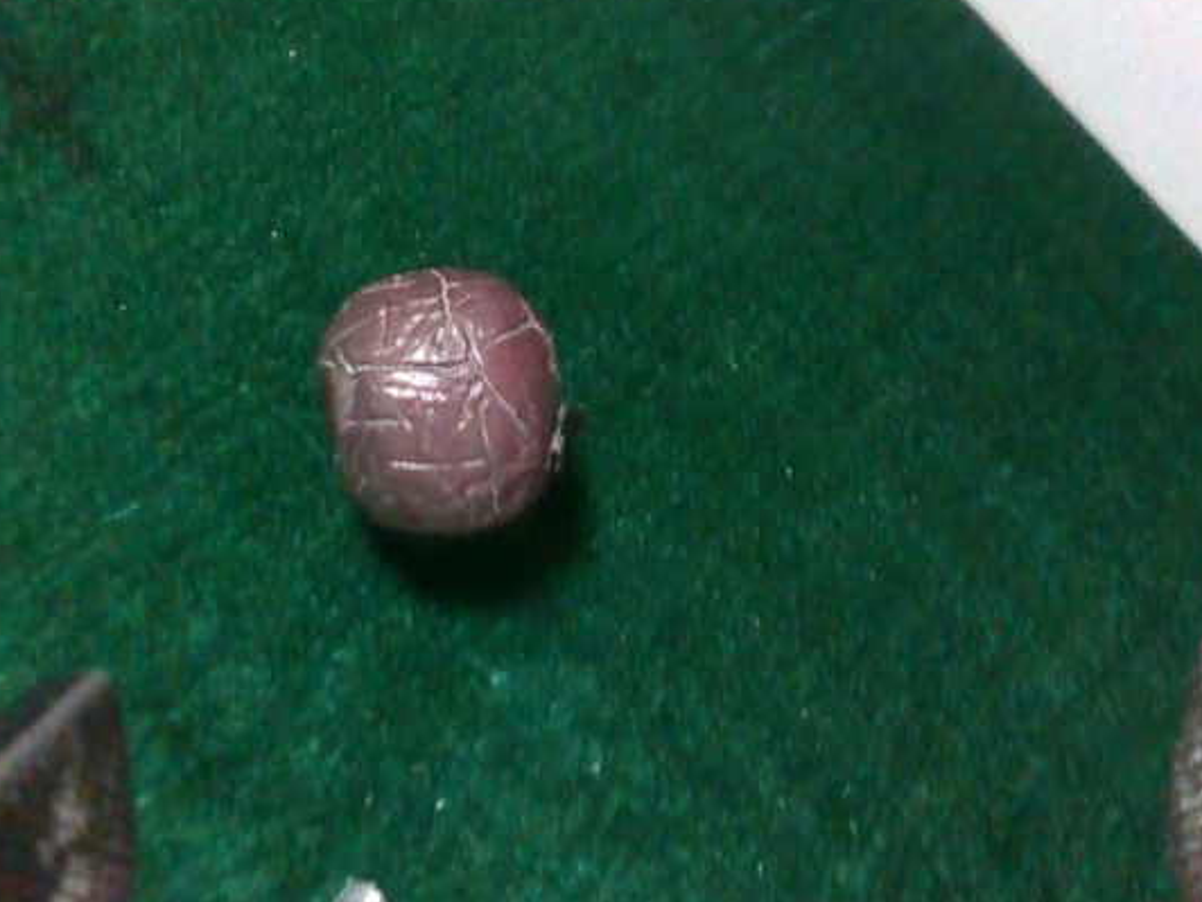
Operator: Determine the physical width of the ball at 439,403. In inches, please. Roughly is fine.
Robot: approximately 2 inches
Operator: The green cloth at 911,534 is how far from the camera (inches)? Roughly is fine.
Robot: approximately 14 inches
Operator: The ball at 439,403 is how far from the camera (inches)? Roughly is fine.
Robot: approximately 11 inches
